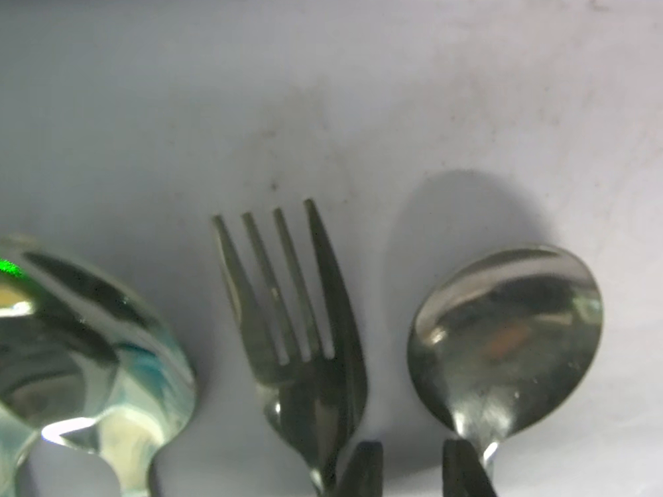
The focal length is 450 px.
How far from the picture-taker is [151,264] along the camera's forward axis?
9.5 centimetres

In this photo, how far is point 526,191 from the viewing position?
8.0 centimetres

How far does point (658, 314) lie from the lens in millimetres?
85

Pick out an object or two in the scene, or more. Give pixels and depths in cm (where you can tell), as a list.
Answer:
- fork (309, 391): 9.6 cm
- spoon (506, 334)

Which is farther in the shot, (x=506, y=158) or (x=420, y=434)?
(x=420, y=434)

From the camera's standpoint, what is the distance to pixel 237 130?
0.084 m

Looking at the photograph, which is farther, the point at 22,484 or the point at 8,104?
the point at 22,484

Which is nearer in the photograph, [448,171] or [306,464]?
[448,171]

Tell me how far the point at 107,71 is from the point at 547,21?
0.077m

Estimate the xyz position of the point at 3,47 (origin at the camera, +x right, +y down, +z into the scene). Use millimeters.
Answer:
(-54, -32, 84)

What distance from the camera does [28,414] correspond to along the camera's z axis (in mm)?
89

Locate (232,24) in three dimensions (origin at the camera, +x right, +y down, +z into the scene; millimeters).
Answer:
(-16, -36, 78)

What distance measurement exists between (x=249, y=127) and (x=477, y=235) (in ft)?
0.154

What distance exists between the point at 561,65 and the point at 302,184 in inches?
2.04

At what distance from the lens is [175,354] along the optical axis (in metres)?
0.090

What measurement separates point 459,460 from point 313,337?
3.6 centimetres

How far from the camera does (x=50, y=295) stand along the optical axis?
0.078 meters

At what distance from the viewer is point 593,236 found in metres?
0.081
